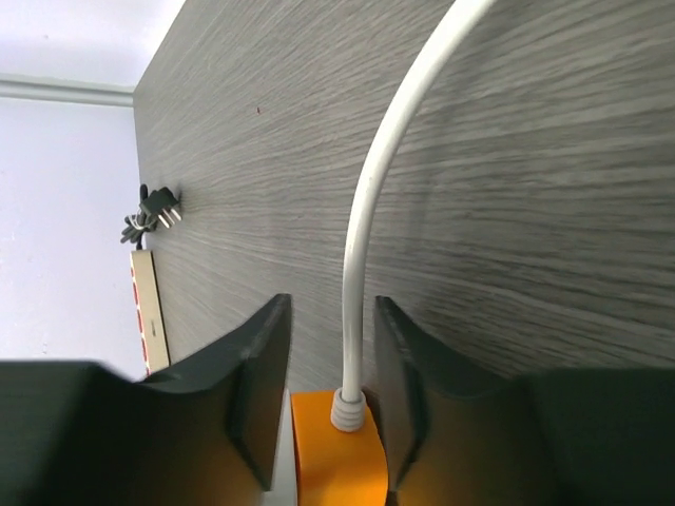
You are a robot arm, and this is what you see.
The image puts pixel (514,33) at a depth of 10.5 cm.
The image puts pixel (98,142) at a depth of 69.7 cm.
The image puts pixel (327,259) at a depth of 19.6 cm.
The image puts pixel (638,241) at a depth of 8.6 cm.
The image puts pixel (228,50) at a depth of 28.1 cm.
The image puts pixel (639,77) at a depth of 8.3 cm.
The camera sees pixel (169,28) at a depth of 42.3 cm.
